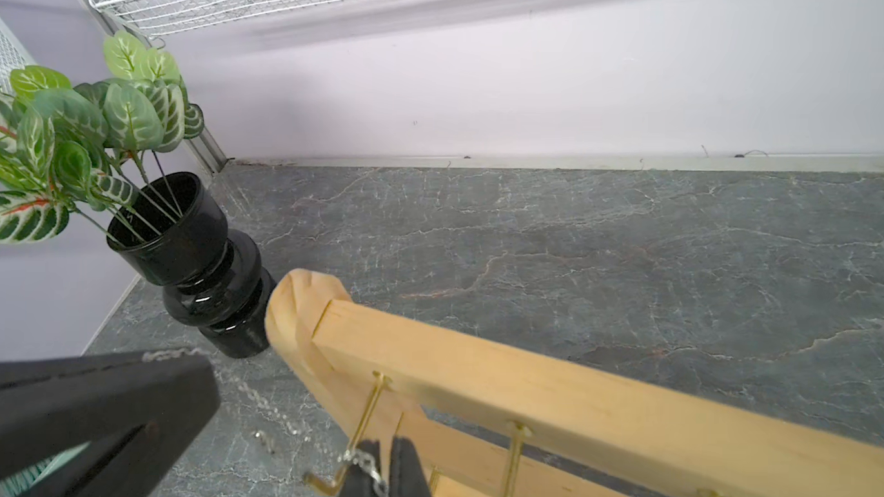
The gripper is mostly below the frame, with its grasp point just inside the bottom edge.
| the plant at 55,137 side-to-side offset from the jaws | Left: 230 mm |
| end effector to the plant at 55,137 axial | 232 mm |
